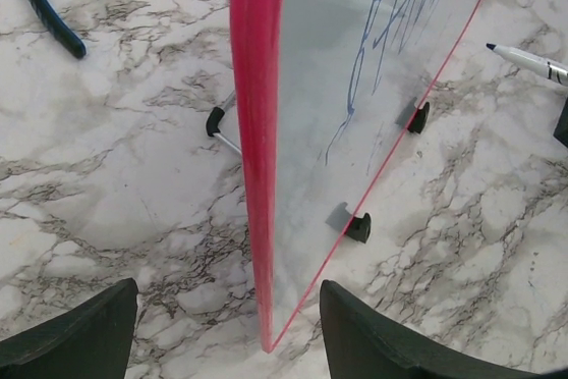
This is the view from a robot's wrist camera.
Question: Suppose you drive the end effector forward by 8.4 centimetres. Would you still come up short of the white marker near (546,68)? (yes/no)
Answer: Yes.

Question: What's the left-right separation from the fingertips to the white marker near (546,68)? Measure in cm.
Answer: Just about 19.4 centimetres right.

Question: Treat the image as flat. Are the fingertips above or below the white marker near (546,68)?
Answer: The fingertips appear below the white marker near (546,68) in the image.

